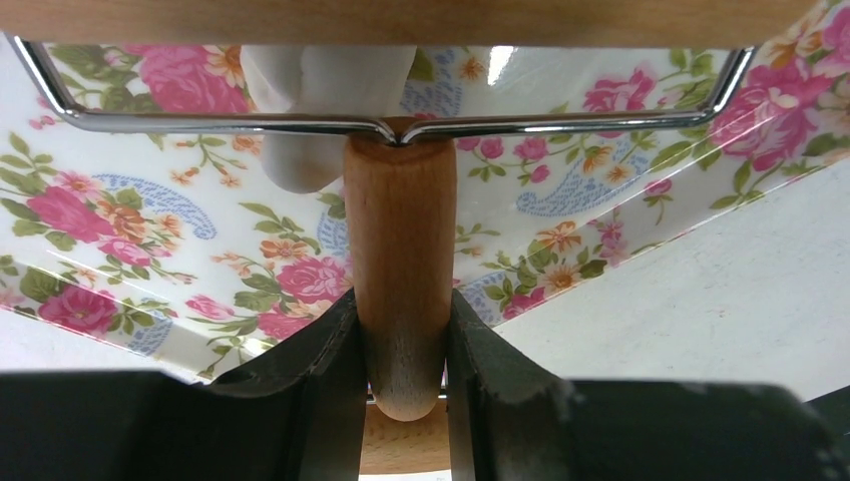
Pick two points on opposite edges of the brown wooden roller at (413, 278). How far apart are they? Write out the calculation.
Physical size ≈ 2.3 cm
Endpoints: (354, 278), (451, 278)
Size in pixels = 451 − 354 = 97 px
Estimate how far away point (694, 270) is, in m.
0.170
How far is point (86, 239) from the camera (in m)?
0.162
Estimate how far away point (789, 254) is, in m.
0.163
